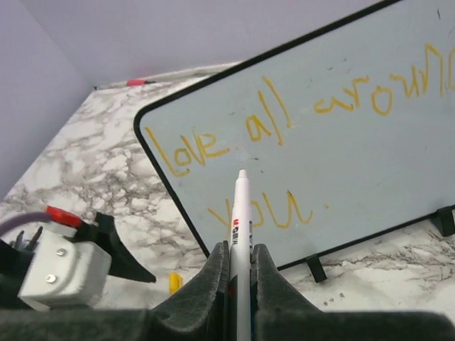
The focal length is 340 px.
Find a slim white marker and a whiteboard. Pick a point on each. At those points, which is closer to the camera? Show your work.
Slim white marker: pixel (241, 226), depth: about 15.4 cm
Whiteboard: pixel (353, 126), depth: about 30.0 cm
Compare the depths: 15.4 < 30.0
Answer: slim white marker
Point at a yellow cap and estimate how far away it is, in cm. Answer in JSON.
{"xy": [174, 279], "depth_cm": 42.2}
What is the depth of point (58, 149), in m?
0.75
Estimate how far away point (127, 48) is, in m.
0.78
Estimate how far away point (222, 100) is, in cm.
28.7
